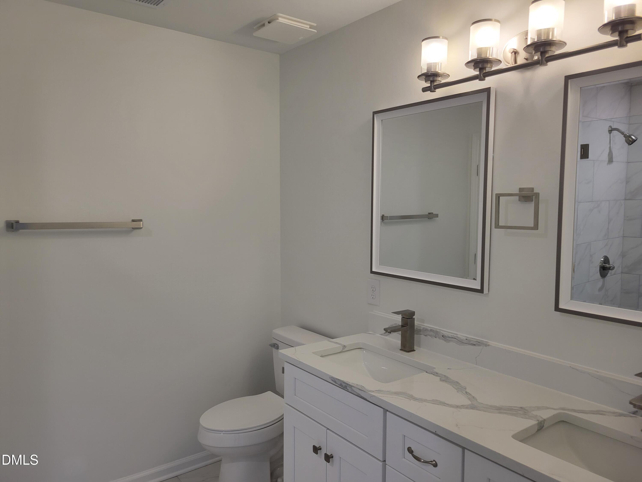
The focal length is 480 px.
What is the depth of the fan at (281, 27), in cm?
248.1
